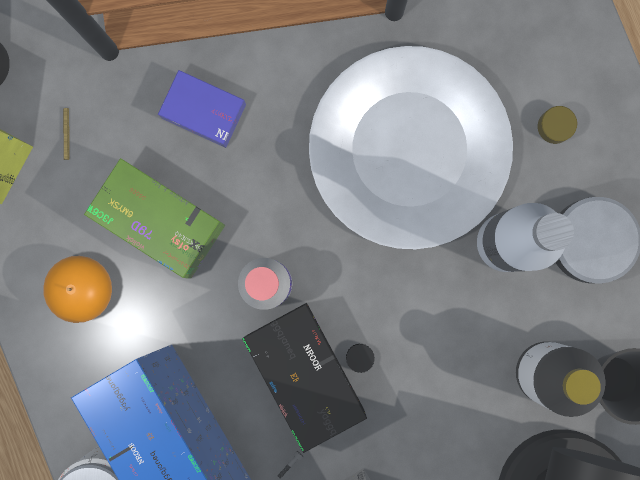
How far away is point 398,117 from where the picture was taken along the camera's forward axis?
1106mm

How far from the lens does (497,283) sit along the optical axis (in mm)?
1103

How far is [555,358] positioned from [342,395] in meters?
0.20

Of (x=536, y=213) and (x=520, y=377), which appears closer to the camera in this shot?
(x=536, y=213)

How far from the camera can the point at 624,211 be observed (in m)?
1.07

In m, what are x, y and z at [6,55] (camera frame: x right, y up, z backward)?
(-0.316, 0.186, -1.105)

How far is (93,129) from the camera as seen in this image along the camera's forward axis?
1110mm

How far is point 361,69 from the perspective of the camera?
3.593 feet

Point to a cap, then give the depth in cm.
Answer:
(360, 358), 108.8 cm

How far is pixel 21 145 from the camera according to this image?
1072mm

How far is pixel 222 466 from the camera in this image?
98.6 cm

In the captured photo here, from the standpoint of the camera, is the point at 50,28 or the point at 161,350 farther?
the point at 50,28

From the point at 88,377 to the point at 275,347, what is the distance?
20.8 centimetres

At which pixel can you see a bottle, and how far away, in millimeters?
[561,378], 967 millimeters

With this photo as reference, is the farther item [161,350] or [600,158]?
[600,158]

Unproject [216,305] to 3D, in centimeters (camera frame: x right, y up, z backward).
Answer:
(-10.4, -6.6, -110.3)

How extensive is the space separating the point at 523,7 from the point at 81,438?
62.3 centimetres

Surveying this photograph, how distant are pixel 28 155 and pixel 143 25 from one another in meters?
0.17

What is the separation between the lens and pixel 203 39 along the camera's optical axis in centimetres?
111.4
